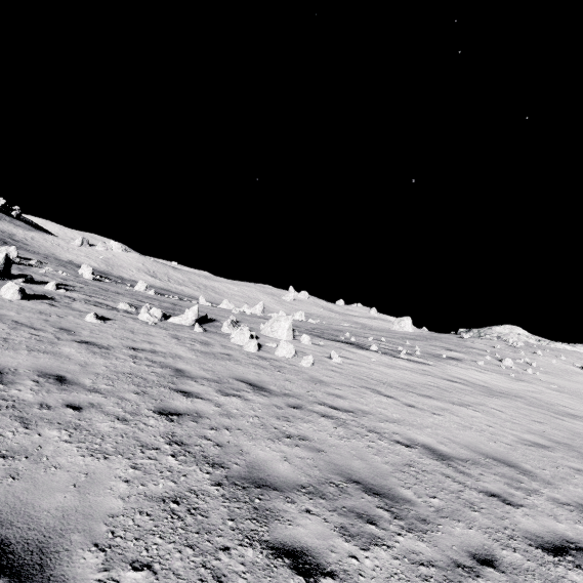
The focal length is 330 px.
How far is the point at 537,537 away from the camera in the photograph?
4.66 metres

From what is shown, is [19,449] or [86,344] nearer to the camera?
[19,449]

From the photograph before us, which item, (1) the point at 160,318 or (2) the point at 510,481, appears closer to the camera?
(2) the point at 510,481

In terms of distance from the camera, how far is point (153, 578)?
8.87 feet

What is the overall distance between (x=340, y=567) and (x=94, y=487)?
2.65 meters

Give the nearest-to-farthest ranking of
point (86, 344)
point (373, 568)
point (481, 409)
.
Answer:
point (373, 568) → point (86, 344) → point (481, 409)

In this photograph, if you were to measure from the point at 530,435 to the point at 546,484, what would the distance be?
11.8ft

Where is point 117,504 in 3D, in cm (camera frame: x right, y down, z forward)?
(-176, 215, 337)

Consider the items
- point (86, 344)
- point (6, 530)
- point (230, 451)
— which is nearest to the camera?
point (6, 530)

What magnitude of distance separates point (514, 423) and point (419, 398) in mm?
2966

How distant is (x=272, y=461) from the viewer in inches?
194

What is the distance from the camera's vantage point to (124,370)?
7216 mm

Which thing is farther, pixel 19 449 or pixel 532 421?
pixel 532 421

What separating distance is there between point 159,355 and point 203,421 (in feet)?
13.2

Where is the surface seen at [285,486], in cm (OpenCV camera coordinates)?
(-8, 256, 440)

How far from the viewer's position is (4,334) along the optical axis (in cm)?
772

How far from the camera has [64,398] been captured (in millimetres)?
5281

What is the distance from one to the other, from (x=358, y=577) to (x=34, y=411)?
4632 millimetres

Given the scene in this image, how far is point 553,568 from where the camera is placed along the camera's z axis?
4.10 m

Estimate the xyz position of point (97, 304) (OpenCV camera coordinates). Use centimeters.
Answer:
(-894, 62, 1509)

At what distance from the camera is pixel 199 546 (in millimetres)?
3122

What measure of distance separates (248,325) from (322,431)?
1238 centimetres

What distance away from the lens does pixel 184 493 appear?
12.4 ft
